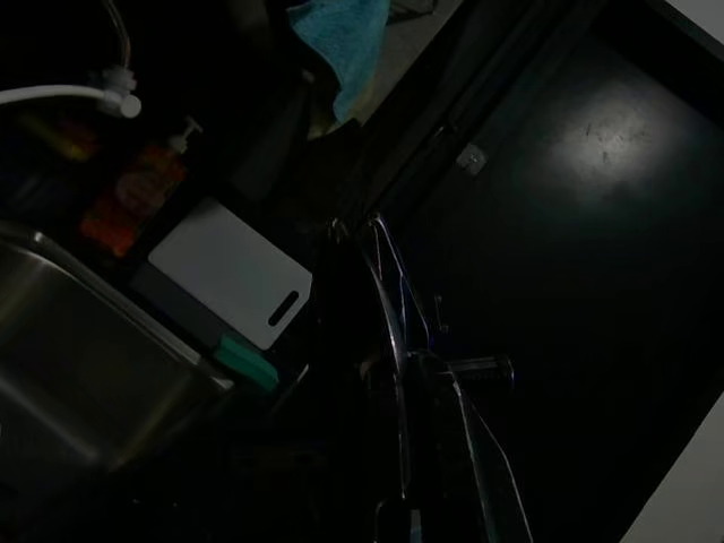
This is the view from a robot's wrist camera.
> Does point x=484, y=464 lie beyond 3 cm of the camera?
yep
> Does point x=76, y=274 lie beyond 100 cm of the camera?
nope
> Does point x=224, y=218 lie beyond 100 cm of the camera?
nope
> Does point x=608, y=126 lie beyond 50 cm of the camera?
yep
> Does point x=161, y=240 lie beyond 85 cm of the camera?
nope
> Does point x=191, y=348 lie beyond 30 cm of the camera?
yep
